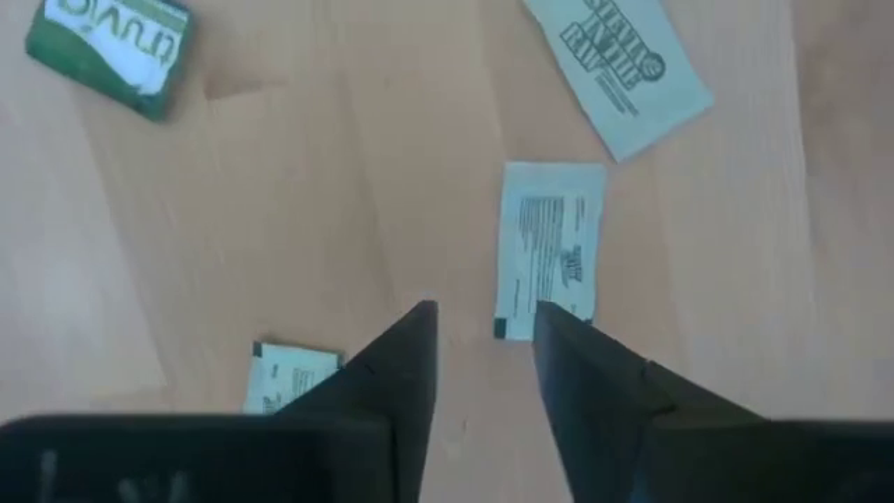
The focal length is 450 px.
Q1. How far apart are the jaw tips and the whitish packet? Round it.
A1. Approx. 4 cm.

